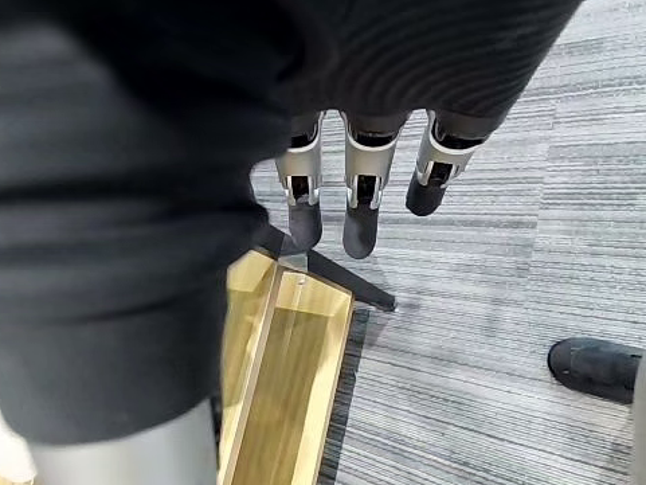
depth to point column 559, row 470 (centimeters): 46.6
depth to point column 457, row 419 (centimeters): 53.4
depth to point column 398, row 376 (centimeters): 58.9
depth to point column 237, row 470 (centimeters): 44.2
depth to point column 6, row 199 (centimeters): 4.0
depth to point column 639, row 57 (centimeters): 55.5
